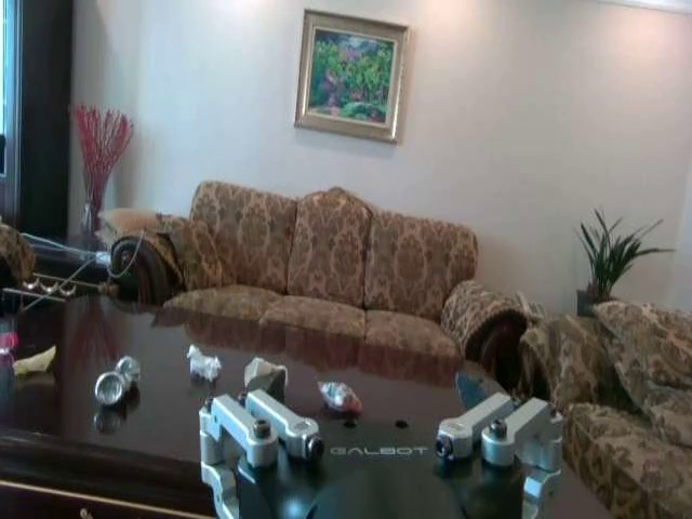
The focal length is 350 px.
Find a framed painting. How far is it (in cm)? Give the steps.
Location: (351, 56)
Opposite edges: (300, 71), (402, 81)
Size in pixels = sqrt((402 - 300)**2 + (81 - 71)**2) = 102 px
Real size ~ 78.5 cm
Distance from the camera = focal length * real size / size in pixels = 350 * 78.5 / 102 = 269.4 cm
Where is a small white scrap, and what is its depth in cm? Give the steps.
Location: (205, 367)
Opposite edges: (187, 357), (217, 372)
Size in pixels = sqrt((217 - 187)**2 + (372 - 357)**2) = 34 px
Real size ~ 9.5 cm
Distance from the camera = focal length * real size / size in pixels = 350 * 9.5 / 34 = 97.8 cm
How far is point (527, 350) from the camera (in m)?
1.700
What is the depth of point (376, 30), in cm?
264.8
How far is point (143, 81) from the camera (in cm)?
277.9
